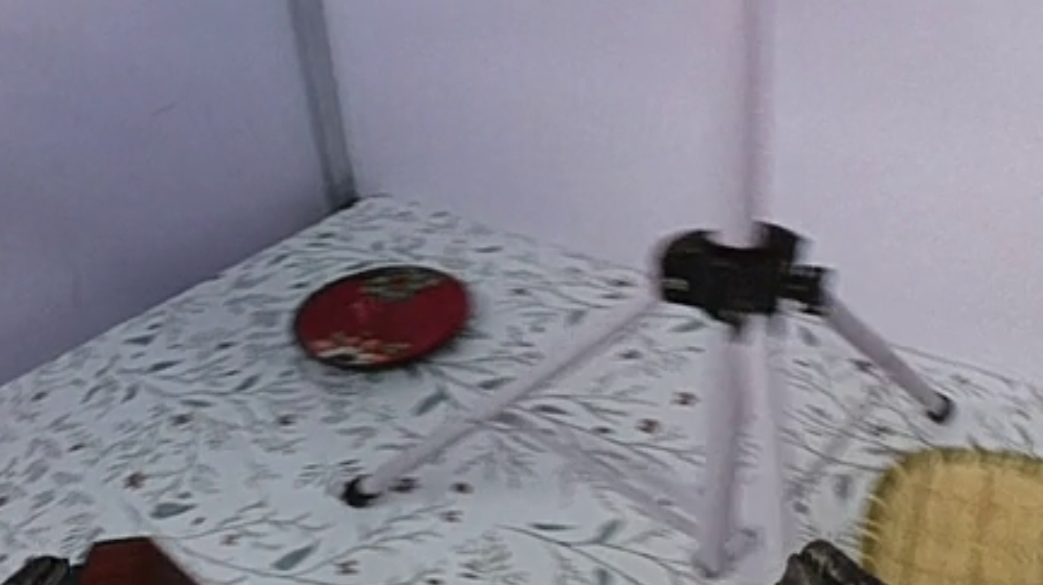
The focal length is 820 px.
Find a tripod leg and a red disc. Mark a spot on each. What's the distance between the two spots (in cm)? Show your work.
Tripod leg: at (938, 408), depth ≈ 46.5 cm
Red disc: at (376, 318), depth ≈ 72.4 cm
Difference in the image plane ≈ 38.9 cm
Depth difference = 72.4 - 46.5 = 25.9 cm
Straight-line distance = √(difference in the image plane² + depth difference²) = √(38.9² + 25.9²) = 46.7 cm
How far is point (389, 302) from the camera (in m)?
0.745
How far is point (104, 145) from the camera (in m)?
0.812
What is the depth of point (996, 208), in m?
0.472
